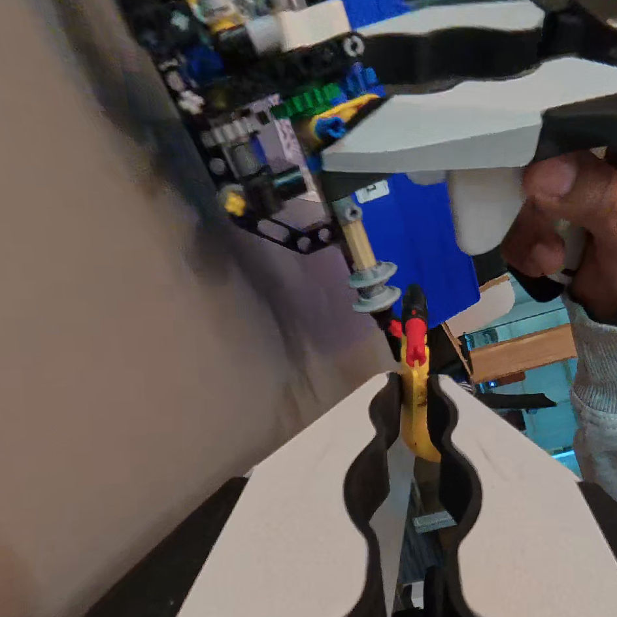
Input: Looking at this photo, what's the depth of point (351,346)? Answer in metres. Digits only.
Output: 0.377
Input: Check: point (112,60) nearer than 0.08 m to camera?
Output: No
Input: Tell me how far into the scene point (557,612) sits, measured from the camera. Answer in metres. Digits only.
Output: 0.058
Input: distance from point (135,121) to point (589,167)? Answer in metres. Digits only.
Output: 0.147
